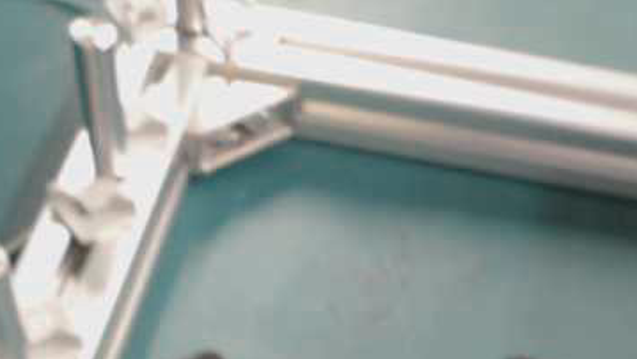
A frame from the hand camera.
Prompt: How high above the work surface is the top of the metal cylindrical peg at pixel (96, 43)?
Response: 0.080 m.

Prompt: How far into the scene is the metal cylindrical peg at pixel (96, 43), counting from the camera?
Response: 0.290 m.

